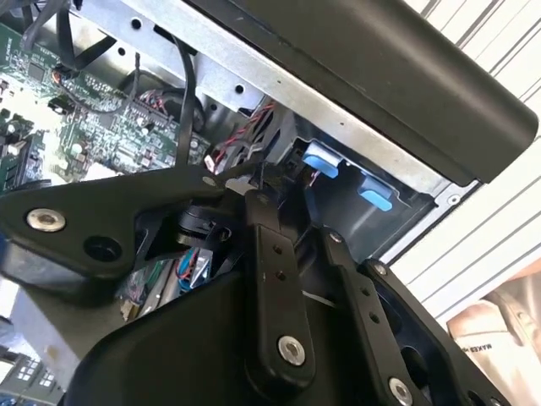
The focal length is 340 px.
State how much farther from the camera the spot at pixel (x=84, y=91) is than the spot at pixel (x=240, y=205).
6.0 inches.
Please determine how far apart the spot at pixel (x=341, y=328) and the spot at pixel (x=24, y=152) are.
12.6 inches.
what's the real distance the spot at pixel (x=163, y=277) to the spot at pixel (x=84, y=91)
6.9 inches.
please estimate depth for the spot at pixel (x=467, y=224)
14.2 inches.
